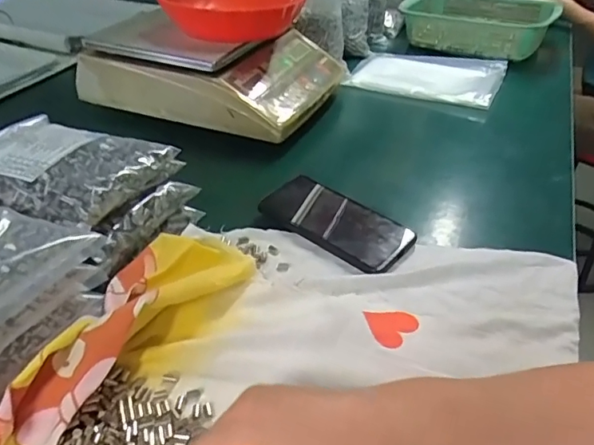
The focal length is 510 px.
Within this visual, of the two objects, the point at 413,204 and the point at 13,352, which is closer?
the point at 13,352

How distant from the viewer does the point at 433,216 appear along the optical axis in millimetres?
563

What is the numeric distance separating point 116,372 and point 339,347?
172mm

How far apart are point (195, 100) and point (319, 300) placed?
356mm

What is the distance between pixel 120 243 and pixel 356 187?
0.293 m

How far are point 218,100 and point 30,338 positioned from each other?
38.5cm

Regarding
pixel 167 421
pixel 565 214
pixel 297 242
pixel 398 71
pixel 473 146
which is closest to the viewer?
pixel 167 421

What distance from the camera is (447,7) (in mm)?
1117

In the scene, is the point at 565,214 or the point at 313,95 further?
the point at 313,95

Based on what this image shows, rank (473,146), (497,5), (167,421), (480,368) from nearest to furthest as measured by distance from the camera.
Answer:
(167,421), (480,368), (473,146), (497,5)

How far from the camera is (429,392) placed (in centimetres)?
26.3

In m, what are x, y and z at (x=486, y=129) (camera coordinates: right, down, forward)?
(0.288, -0.141, 0.760)

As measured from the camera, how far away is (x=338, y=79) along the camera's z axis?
0.825m

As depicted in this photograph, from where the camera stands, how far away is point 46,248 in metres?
0.370

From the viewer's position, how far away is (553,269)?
485mm

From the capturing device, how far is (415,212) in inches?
23.28

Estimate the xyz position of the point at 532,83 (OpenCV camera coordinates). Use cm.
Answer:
(43.1, -25.5, 91.2)

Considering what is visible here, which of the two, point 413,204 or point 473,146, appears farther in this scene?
point 473,146

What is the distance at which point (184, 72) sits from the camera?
65.9cm

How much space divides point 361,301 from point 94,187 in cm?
24.6

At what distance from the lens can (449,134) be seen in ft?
2.419

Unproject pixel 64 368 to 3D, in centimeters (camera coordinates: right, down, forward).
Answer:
(-16.2, 10.3, 36.2)

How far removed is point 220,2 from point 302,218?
0.428 m
